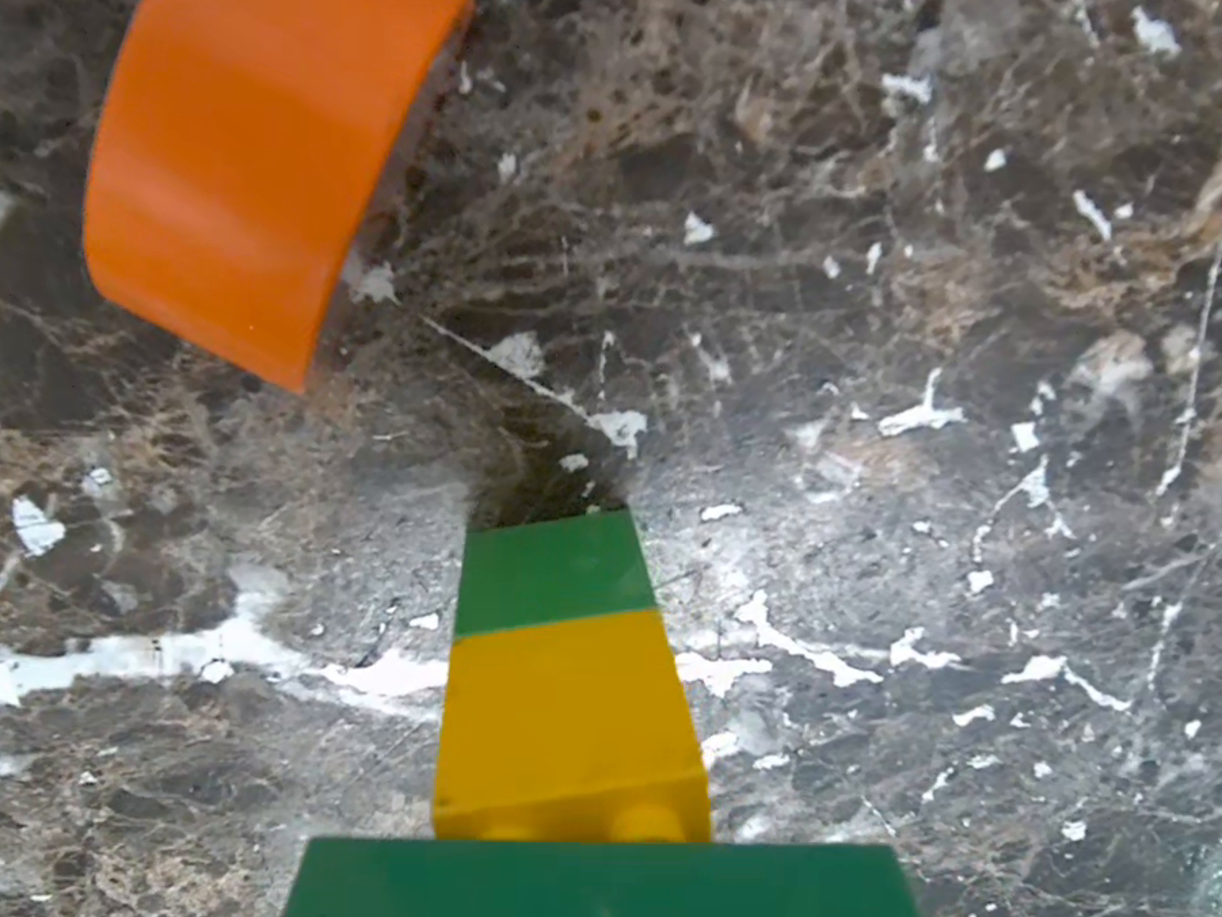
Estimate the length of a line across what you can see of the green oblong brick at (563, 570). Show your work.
Physical size ≈ 3.1 cm
Edge pixels: (460, 586), (643, 558)
Size in the image = sqrt((643 - 460)^2 + (586 - 558)^2) = 185 px
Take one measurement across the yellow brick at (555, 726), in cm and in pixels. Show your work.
Physical size ≈ 3.2 cm
Edge pixels: (442, 726), (692, 726)
Size in the image = 692 - 442 = 250 px
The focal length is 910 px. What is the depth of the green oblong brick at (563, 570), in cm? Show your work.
Distance from the camera = focal length * physical size / size in the image = 910 * 3.1 / 185 = 15.2 cm
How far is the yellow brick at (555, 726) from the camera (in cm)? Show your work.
Distance from the camera = focal length * physical size / size in the image = 910 * 3.2 / 250 = 11.6 cm
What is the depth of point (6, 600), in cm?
16.9
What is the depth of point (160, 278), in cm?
12.2
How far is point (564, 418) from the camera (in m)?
0.165
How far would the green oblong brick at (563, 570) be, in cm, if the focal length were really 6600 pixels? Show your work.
Distance from the camera = focal length * physical size / size in the image = 6600 * 3.1 / 185 = 110.6 cm
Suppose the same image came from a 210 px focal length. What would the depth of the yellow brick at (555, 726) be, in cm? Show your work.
Distance from the camera = focal length * physical size / size in the image = 210 * 3.2 / 250 = 2.7 cm
